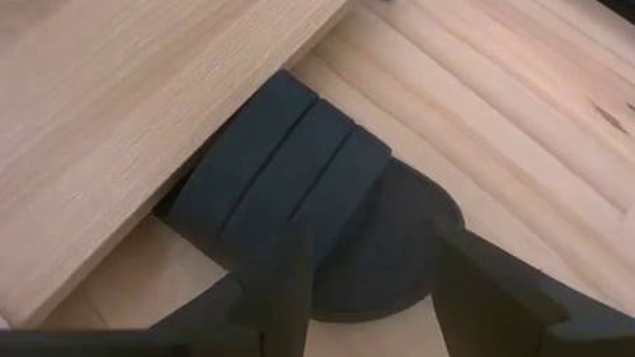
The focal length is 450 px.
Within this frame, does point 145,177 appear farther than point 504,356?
Yes

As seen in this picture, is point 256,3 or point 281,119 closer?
point 281,119

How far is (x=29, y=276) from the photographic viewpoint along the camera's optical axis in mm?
200

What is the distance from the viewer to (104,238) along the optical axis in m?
0.207

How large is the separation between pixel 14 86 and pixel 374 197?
7.61 inches

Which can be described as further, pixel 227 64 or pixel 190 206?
pixel 227 64

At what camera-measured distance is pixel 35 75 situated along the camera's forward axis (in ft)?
0.772

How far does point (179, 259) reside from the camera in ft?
0.843

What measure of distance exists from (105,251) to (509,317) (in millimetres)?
195

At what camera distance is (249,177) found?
20.6 cm

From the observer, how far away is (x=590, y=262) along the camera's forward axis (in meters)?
0.256

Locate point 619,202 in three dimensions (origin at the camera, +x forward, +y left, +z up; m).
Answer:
(0.268, -0.185, -0.015)

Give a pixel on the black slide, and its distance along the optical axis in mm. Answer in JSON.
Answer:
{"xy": [310, 198], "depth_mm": 210}

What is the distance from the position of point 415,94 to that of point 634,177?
14.6 centimetres

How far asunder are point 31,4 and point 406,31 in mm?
232

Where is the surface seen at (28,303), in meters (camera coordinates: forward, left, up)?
(0.197, 0.122, -0.053)

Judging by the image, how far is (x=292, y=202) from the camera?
208mm

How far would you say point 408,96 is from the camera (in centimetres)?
29.4
